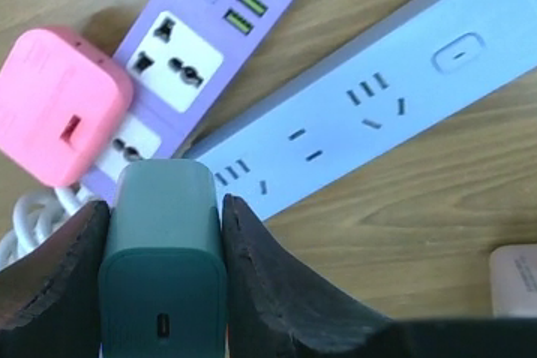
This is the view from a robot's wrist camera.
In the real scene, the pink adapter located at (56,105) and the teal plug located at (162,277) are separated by 15.4 centimetres, point to point.
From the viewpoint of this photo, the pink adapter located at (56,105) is 26.3 centimetres away.
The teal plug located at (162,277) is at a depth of 12.5 centimetres.
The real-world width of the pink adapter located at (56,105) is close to 5.7 centimetres.
